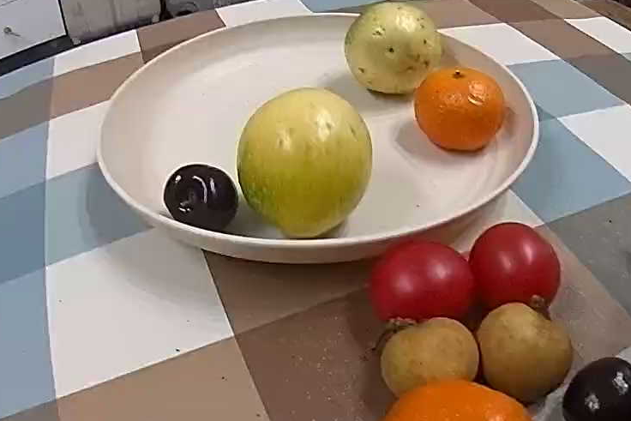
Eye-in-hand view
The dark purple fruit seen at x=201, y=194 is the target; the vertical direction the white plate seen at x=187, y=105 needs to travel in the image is down.
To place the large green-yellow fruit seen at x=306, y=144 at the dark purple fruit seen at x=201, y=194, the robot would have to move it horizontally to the left in the image.
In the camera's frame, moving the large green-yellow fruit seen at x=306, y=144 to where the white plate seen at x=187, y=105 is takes 92 millimetres to the left, 57 millimetres up and 104 millimetres forward.
